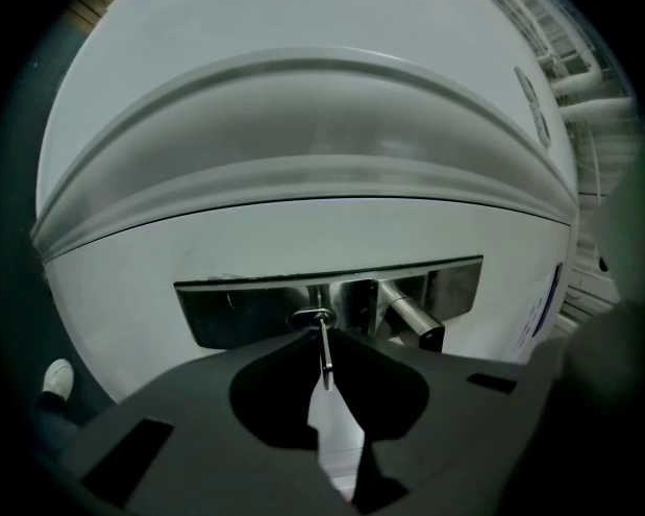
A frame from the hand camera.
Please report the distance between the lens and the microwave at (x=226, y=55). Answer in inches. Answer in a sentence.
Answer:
I'd need a view that shows the microwave, and this one doesn't.
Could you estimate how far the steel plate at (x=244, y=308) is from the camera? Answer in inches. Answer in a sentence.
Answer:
The photo places the steel plate at (x=244, y=308) at a depth of 4.4 in.
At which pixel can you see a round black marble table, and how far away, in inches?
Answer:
I don't see any round black marble table in this image.
